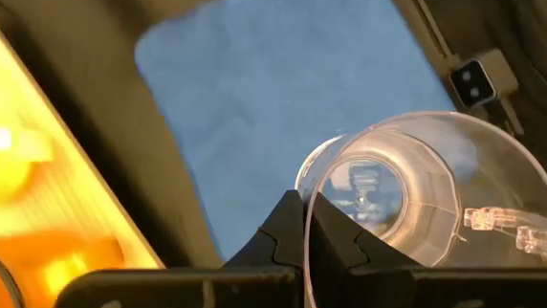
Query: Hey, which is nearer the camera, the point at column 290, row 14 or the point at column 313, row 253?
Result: That would be the point at column 313, row 253.
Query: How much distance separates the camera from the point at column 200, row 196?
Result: Estimated at 30.0 centimetres.
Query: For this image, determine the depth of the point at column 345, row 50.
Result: Looks like 31.2 centimetres.
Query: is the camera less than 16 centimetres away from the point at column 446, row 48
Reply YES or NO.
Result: NO
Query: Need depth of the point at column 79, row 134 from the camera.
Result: About 30.6 centimetres from the camera.
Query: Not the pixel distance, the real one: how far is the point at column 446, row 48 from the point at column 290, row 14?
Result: 16.3 centimetres or so.
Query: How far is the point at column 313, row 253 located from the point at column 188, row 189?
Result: 23.6 centimetres or so.
